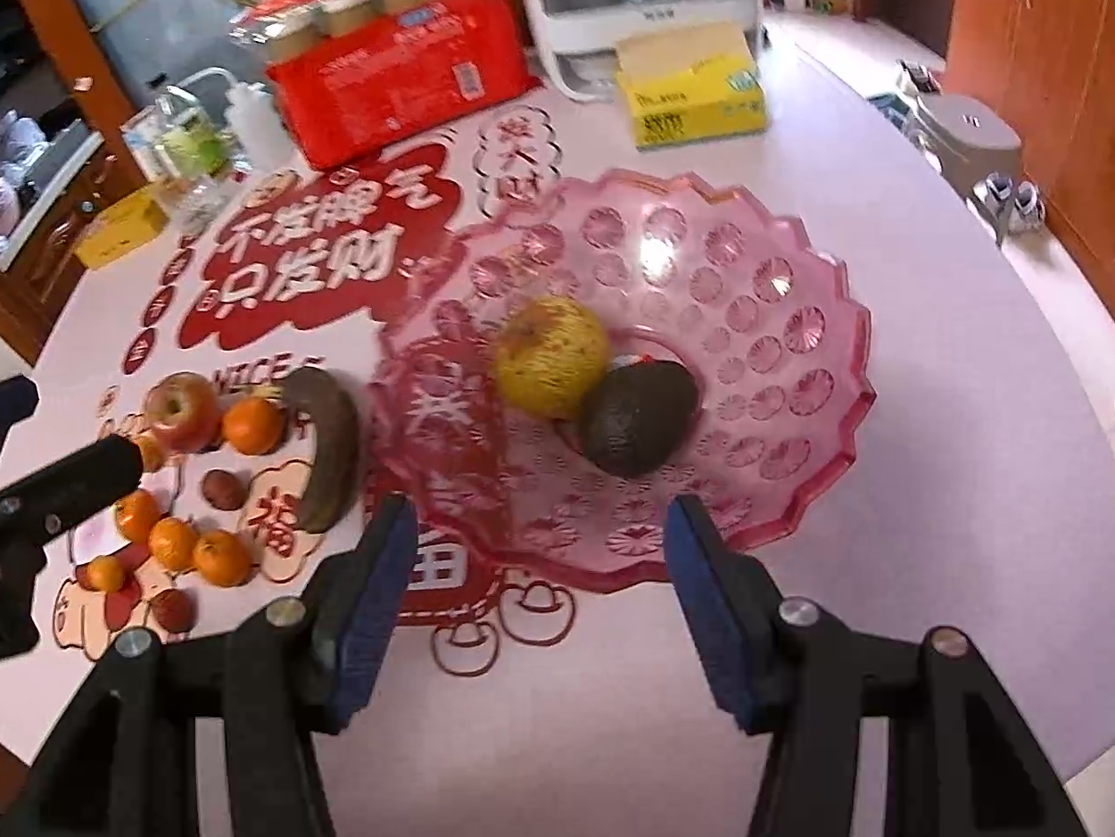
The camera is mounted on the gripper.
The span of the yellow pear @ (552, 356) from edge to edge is 6 cm.
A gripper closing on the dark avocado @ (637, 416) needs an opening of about 7 cm.
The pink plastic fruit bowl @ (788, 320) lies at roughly 29 cm from the camera.
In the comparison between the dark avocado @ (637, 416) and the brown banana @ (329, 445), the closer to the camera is the dark avocado.
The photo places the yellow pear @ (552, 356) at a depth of 29 cm.
